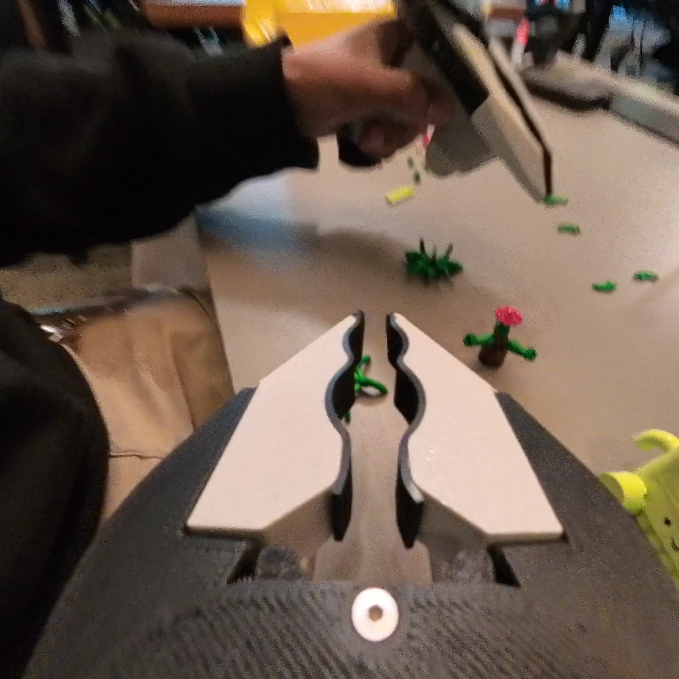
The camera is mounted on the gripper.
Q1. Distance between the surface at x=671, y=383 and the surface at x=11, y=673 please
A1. Looks like 334mm.

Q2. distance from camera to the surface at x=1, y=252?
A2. 307mm or so.

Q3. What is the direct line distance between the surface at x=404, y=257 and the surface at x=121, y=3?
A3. That's roughly 1038mm.

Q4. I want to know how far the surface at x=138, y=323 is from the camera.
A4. Looks like 307mm.

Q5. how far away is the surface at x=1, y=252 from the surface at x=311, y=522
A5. Best guess: 350mm.

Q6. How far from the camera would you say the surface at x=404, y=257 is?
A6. That's 301mm.

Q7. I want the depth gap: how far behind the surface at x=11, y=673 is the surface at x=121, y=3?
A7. The surface at x=121, y=3 is farther by 765mm.

